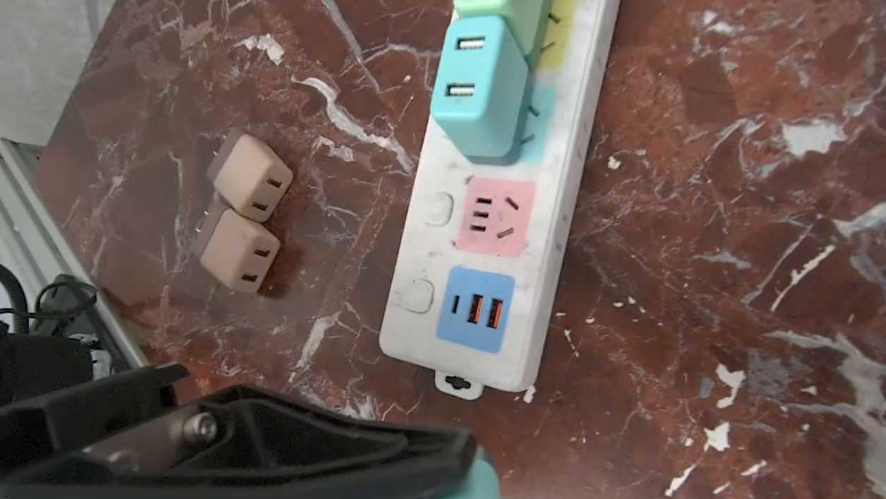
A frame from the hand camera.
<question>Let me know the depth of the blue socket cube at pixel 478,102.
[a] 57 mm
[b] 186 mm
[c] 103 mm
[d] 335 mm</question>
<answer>b</answer>
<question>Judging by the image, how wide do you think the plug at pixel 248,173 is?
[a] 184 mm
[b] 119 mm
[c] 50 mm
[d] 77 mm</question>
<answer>c</answer>
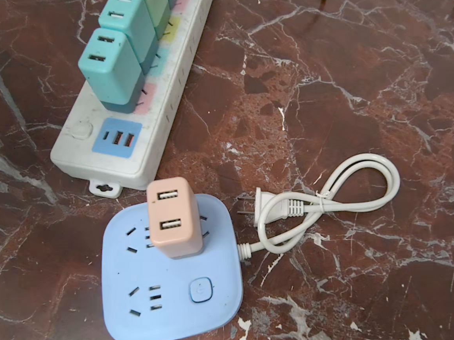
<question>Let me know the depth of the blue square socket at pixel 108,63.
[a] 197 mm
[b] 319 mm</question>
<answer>a</answer>
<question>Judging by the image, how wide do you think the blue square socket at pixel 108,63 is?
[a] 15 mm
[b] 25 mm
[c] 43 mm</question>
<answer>c</answer>
